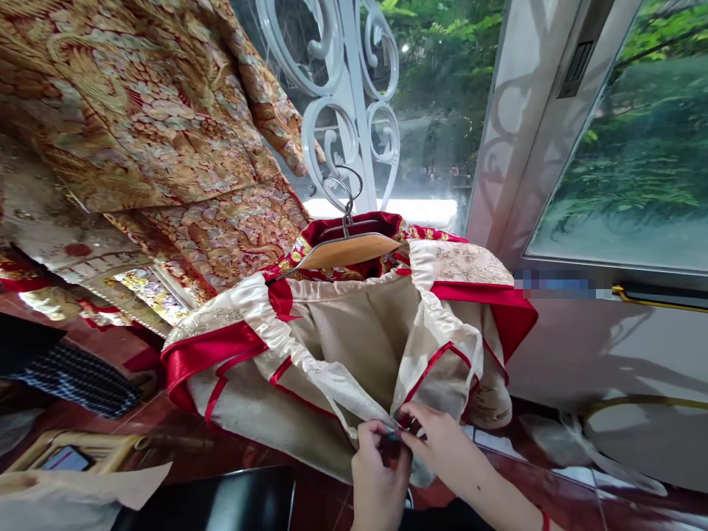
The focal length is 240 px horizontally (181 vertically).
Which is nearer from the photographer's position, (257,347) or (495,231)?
(257,347)

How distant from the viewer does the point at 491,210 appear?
54.0 cm

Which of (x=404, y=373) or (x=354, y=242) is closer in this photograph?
(x=354, y=242)

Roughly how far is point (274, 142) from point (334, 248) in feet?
1.49

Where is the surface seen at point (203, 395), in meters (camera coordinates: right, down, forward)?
(-0.163, 0.187, 0.269)

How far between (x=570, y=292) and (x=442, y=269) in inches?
21.48

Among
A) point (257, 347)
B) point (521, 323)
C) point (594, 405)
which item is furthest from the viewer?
point (594, 405)

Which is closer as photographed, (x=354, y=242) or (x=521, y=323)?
(x=354, y=242)

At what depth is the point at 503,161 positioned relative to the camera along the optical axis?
1.485 feet

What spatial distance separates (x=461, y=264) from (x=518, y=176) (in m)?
0.33

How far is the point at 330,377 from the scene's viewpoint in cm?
29.6

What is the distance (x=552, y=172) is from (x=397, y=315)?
471mm

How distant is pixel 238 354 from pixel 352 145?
0.33 meters

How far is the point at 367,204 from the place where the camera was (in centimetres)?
33.7

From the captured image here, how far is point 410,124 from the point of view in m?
0.49

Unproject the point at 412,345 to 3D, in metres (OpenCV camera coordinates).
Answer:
(0.080, 0.143, 0.318)

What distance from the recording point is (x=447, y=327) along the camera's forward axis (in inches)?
11.01

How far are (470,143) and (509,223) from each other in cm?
25.1

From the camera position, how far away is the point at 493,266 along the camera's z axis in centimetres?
32.3

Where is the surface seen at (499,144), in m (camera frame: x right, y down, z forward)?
(0.279, -0.308, 0.432)

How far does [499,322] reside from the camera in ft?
1.38

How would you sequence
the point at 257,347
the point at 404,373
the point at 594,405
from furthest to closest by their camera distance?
1. the point at 594,405
2. the point at 404,373
3. the point at 257,347

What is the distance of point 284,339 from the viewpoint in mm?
244
